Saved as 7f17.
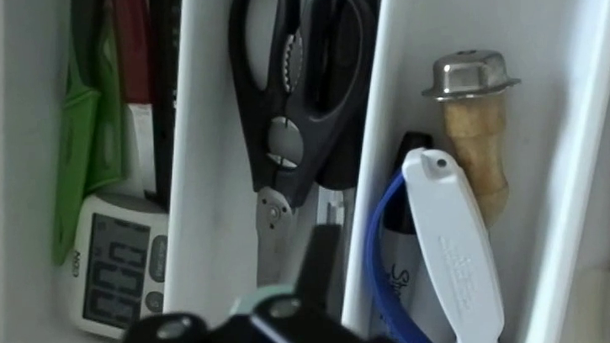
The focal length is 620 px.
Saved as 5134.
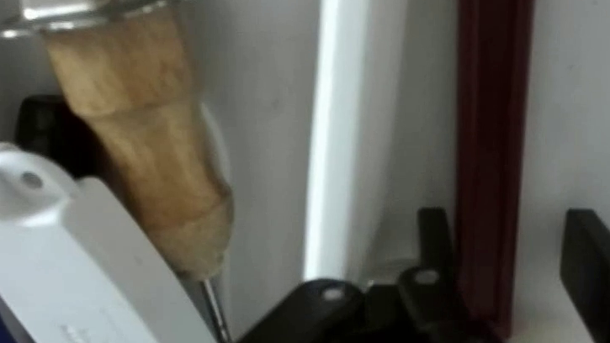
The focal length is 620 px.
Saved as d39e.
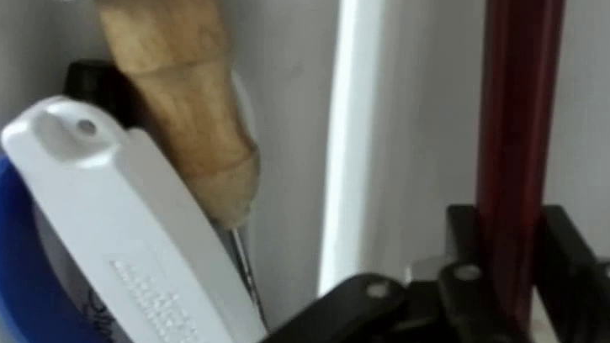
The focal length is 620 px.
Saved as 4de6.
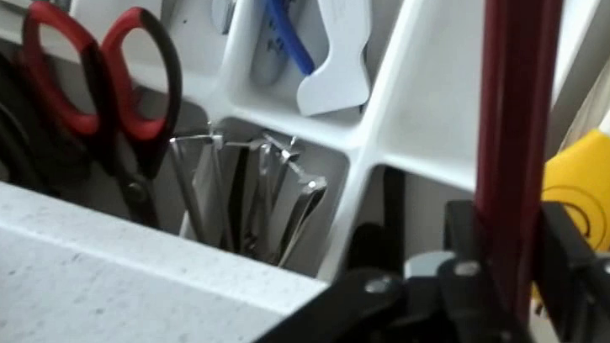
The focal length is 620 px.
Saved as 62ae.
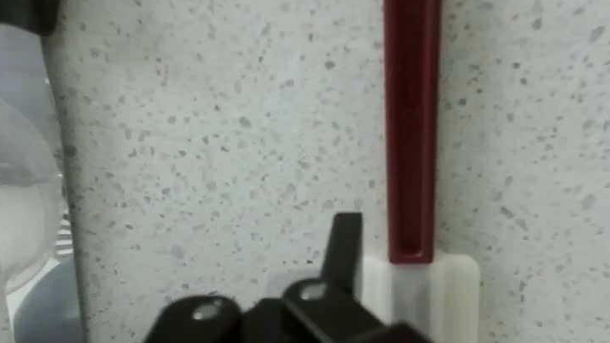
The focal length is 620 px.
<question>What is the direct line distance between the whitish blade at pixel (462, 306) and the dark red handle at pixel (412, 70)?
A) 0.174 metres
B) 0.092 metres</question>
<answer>B</answer>
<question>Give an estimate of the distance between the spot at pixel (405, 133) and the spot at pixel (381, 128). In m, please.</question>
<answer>0.016 metres</answer>
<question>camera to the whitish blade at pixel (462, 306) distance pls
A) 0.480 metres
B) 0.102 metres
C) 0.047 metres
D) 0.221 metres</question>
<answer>D</answer>
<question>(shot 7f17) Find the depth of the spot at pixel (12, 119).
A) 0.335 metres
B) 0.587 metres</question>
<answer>A</answer>
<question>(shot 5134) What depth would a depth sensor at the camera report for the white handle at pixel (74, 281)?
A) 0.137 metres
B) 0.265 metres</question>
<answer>A</answer>
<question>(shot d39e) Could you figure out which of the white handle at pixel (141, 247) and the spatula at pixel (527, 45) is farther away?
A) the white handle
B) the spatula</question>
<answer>A</answer>
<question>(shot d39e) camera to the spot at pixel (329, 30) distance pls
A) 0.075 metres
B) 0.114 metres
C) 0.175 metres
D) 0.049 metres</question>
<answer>C</answer>
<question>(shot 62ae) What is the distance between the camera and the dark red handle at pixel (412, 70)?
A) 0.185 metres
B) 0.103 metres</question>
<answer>A</answer>
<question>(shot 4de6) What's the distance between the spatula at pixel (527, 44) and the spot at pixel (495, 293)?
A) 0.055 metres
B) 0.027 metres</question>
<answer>A</answer>
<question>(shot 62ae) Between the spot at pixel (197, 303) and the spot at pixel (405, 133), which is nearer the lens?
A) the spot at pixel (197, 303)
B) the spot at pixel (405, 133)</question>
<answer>A</answer>
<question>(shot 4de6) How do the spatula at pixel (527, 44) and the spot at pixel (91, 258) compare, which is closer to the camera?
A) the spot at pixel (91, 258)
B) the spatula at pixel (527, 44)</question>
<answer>B</answer>
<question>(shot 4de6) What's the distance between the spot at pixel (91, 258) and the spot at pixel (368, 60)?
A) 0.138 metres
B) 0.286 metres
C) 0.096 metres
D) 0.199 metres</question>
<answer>D</answer>
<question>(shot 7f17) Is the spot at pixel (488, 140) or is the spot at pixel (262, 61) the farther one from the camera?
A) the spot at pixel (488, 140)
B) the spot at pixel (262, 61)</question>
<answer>B</answer>
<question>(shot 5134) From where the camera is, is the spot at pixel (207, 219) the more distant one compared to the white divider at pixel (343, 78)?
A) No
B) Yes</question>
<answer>B</answer>
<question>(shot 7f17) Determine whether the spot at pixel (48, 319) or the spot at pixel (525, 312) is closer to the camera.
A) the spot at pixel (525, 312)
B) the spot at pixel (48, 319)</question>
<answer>A</answer>
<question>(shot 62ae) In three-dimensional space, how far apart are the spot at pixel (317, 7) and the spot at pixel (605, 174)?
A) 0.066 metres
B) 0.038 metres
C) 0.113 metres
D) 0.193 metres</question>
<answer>C</answer>
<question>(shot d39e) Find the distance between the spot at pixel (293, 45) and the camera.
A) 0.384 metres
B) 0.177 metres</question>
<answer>B</answer>
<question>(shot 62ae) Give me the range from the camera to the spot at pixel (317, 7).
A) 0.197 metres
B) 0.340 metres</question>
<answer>A</answer>
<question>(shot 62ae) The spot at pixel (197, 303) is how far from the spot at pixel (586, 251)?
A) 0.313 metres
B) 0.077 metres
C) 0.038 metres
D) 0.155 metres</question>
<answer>D</answer>
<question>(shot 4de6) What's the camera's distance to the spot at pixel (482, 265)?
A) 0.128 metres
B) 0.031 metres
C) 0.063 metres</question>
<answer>A</answer>
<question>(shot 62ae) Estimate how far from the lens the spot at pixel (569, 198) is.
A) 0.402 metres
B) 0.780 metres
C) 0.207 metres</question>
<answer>C</answer>
